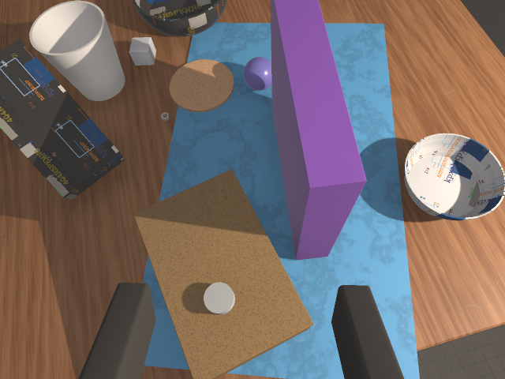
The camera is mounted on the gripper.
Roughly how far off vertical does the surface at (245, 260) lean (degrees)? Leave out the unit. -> 90
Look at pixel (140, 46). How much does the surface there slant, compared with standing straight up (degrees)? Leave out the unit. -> 90
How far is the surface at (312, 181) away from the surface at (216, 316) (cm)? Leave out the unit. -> 15
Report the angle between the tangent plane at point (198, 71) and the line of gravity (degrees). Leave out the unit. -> 90
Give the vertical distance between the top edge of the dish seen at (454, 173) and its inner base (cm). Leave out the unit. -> 3
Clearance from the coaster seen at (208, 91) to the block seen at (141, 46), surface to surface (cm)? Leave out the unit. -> 4
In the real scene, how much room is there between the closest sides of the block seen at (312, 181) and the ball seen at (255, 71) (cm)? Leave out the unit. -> 3
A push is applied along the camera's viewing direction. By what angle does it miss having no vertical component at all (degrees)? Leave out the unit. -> 65
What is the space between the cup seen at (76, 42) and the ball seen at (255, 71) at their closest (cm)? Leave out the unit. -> 17
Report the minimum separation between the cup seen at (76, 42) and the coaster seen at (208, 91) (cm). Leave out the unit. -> 7
